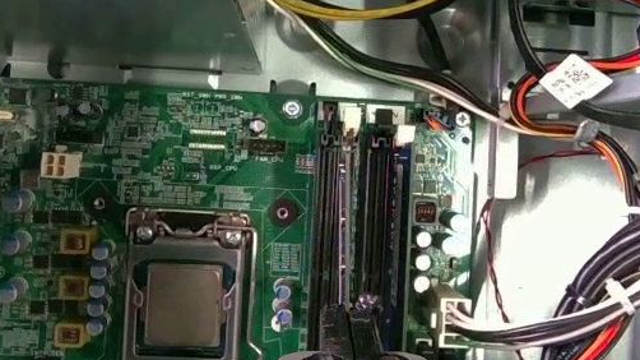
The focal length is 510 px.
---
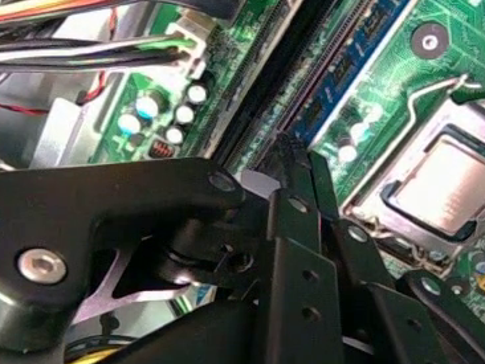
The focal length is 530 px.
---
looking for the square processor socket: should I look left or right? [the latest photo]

right

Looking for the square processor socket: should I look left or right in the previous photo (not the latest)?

left

